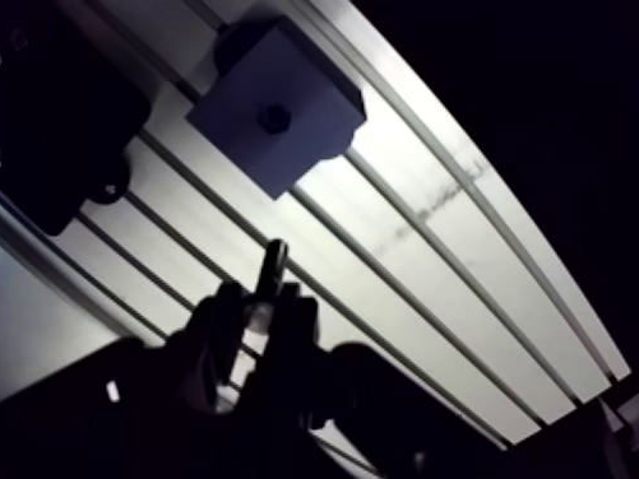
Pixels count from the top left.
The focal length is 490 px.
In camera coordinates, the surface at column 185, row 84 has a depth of 33.3 cm.
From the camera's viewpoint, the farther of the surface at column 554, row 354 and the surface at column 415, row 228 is the surface at column 554, row 354.
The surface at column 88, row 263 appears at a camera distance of 40.7 cm.
